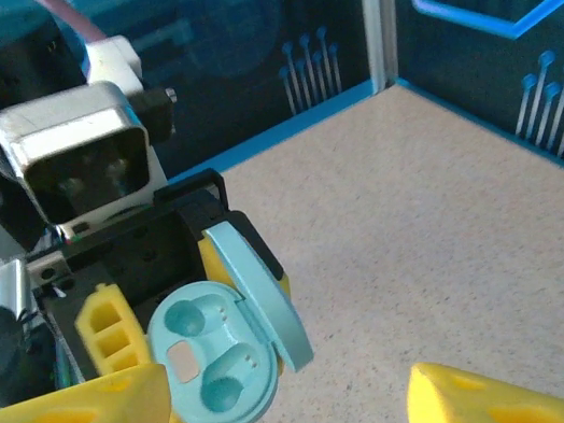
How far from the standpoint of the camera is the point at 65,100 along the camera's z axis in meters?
0.140

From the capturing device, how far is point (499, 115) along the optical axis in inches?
26.99

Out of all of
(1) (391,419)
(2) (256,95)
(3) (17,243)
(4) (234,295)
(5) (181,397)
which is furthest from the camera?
(2) (256,95)

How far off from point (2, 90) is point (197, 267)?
12.2 cm

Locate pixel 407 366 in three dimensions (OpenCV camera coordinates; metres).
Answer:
(0.133, 0.164, 0.439)

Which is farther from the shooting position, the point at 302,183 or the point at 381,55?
the point at 381,55

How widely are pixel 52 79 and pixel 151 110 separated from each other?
8.6 cm

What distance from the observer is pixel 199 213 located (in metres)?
0.191

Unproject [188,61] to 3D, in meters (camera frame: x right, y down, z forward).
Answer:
(-0.158, -0.253, 0.721)

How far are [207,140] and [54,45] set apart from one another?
2.002ft

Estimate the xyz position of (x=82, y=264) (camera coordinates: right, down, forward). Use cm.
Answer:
(-8.5, 2.2, 17.7)

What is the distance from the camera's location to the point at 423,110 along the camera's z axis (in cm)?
76.6

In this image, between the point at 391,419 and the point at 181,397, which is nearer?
the point at 181,397

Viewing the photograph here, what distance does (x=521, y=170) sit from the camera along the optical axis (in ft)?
1.980

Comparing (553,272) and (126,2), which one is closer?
(553,272)

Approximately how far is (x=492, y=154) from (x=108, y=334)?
2.082 feet

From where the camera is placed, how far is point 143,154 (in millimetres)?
155

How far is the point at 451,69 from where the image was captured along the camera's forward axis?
0.738 meters

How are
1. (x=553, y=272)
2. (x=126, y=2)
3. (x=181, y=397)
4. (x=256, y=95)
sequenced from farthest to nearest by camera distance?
(x=256, y=95) > (x=126, y=2) > (x=553, y=272) > (x=181, y=397)

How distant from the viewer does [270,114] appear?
849 mm

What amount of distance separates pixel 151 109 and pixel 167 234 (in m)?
0.062

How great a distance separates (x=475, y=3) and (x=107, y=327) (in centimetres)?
69.0

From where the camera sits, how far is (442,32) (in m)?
0.719
